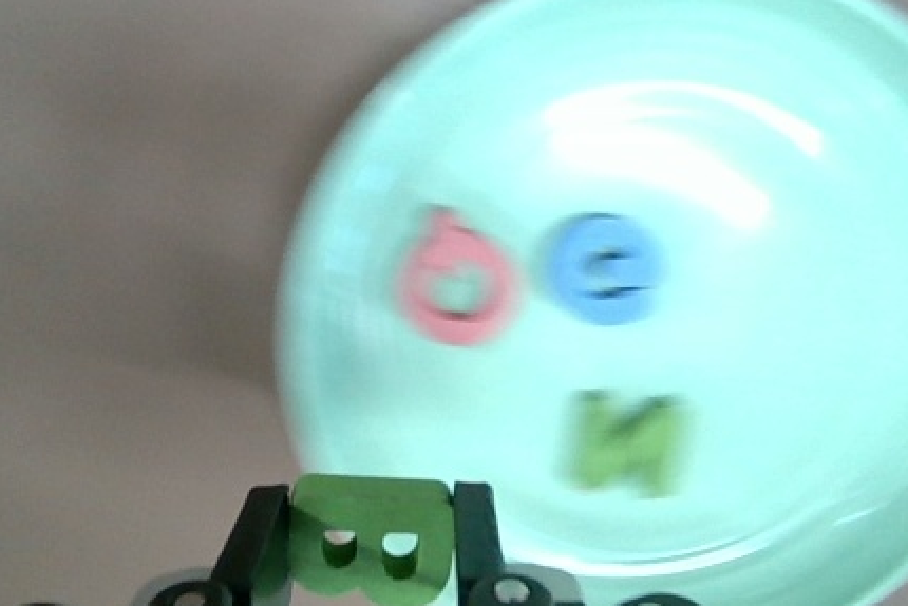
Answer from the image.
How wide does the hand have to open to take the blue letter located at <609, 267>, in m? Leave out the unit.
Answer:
0.032
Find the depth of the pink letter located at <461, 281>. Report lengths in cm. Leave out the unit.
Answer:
22.7
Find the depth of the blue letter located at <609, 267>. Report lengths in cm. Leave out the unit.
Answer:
22.6
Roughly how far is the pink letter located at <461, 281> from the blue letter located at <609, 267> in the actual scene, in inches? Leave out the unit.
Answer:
1.6
